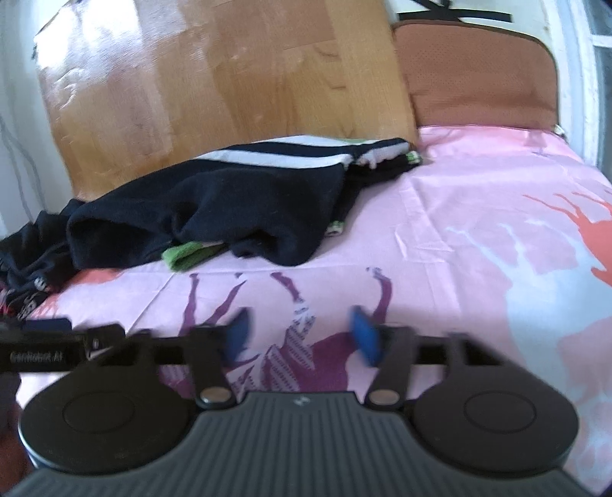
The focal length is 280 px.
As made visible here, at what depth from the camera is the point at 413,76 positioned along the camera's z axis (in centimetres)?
30.2

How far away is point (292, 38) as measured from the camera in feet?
0.951

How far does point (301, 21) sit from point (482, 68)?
0.859 ft

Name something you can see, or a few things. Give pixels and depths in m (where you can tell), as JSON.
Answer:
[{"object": "brown cushion", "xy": [478, 77], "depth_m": 0.286}, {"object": "wooden headboard", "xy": [214, 84], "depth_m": 0.326}, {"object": "pink bed sheet", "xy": [459, 237]}]

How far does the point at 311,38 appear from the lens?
0.289 metres

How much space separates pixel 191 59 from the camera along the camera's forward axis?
30.4 cm

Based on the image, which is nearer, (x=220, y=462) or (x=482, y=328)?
(x=220, y=462)

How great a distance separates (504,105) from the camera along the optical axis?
300 mm

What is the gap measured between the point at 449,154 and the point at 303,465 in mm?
404

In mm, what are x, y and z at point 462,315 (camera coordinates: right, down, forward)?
(87, 30, 144)

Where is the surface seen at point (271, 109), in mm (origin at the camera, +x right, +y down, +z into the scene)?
(-54, -211, 344)

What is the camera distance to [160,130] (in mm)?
361

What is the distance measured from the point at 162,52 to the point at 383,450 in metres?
0.494

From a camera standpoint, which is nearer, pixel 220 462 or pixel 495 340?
pixel 220 462

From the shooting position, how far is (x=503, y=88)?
0.287 meters

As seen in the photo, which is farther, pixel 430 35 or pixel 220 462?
pixel 430 35

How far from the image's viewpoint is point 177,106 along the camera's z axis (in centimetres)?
34.1

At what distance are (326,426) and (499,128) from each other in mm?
450
